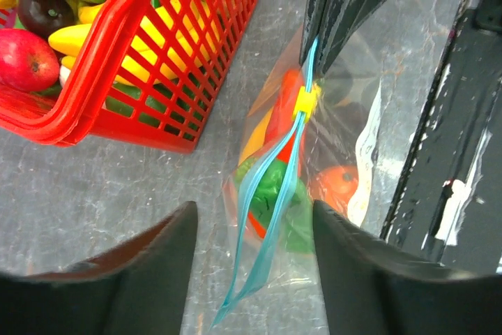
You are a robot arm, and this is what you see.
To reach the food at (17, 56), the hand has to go left.
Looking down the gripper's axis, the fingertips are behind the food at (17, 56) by 25.5 centimeters.
